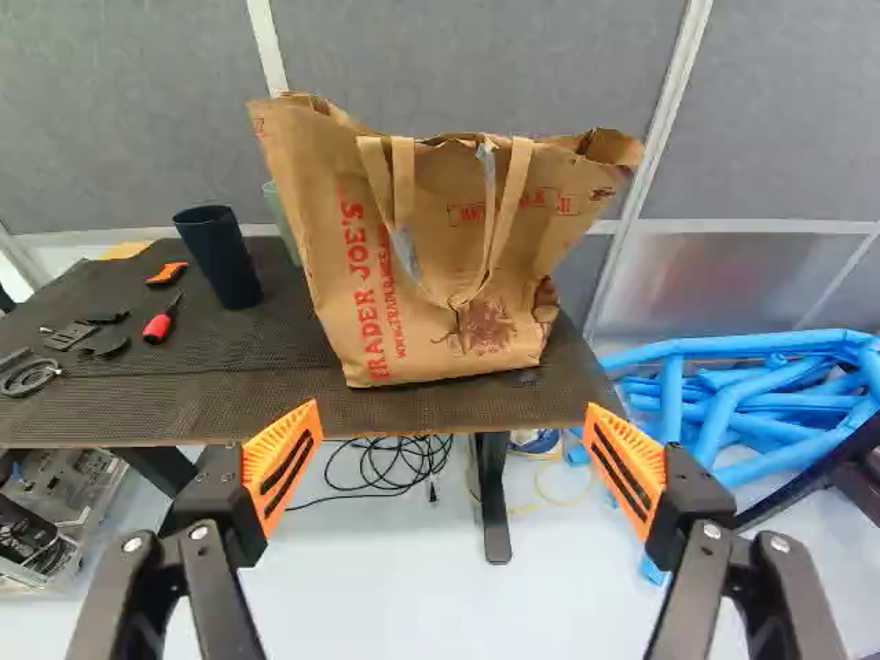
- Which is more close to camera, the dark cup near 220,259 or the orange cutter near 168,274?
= dark cup
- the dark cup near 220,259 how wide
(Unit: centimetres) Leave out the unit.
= 8.3
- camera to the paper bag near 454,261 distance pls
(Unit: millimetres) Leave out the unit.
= 414
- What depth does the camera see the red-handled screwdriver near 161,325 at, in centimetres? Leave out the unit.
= 54.4
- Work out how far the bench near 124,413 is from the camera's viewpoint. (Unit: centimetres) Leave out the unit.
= 43.0
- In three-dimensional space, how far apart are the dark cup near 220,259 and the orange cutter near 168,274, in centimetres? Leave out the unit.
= 25.0
